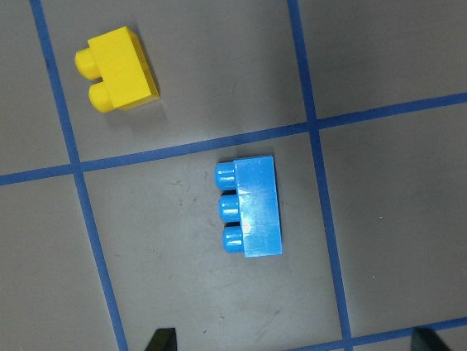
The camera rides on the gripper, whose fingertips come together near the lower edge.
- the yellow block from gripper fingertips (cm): 29
